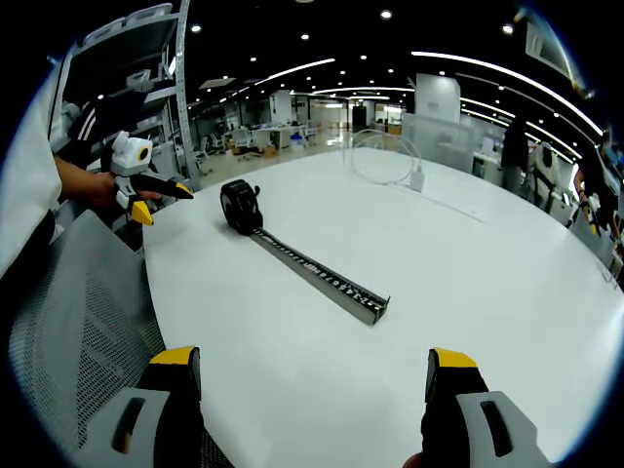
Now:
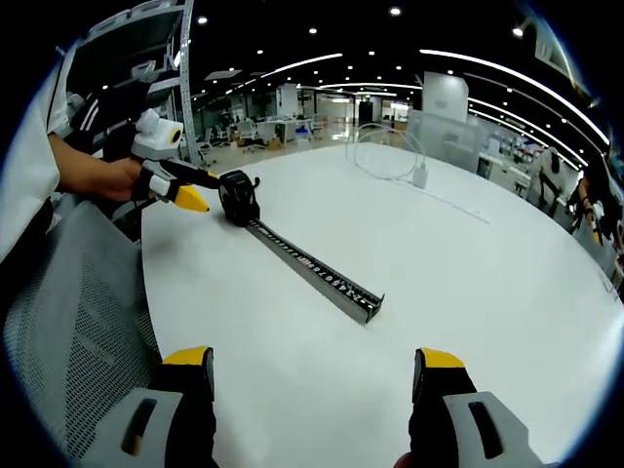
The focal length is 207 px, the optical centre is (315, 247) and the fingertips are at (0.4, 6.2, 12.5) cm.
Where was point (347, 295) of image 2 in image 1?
[354, 299]
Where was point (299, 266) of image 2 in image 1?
[305, 272]
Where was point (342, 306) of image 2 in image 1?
[350, 309]
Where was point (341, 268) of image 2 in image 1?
[346, 272]
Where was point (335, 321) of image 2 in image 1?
[340, 323]
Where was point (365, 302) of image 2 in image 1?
[371, 305]
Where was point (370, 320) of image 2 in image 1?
[377, 321]
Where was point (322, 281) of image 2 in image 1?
[328, 286]
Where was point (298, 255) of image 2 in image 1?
[304, 262]
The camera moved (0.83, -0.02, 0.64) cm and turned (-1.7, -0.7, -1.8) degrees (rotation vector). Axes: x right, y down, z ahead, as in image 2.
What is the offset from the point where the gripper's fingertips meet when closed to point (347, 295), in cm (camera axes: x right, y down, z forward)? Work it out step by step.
Same point in image 1: (354, 299)
Lens distortion: small
Without the rotation = (354, 299) rotated by (1.7, 0.7, 1.8) degrees = (355, 294)
Disparity in x = 355 - 347 = 8 px, too small to triangulate
Depth: about 19.9 cm
Right of the camera: about 3.2 cm
Down from the camera: about 4.7 cm
Offset = (right, down, depth) - fingertips = (3.2, 4.7, 19.9) - (0.4, 6.2, 12.5) = (2.8, -1.5, 7.4) cm
Would closing now pinch that exact spot? no
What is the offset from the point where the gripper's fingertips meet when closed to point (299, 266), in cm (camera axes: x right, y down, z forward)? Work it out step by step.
Same point in image 1: (305, 272)
Lens distortion: small
Without the rotation = (305, 272) rotated by (1.7, 0.7, 1.8) degrees = (307, 265)
Disparity in x = 307 - 299 = 8 px, too small to triangulate
Depth: about 24.3 cm
Right of the camera = (x - centre x) * depth / focal length = (299 - 315) * 24.3 / 207 = -1.9 cm
Down from the camera = (y - centre y) * depth / focal length = (266 - 247) * 24.3 / 207 = 2.2 cm
Offset = (right, down, depth) - fingertips = (-1.9, 2.2, 24.3) - (0.4, 6.2, 12.5) = (-2.3, -4.0, 11.8) cm
Would closing now pinch that exact spot? no
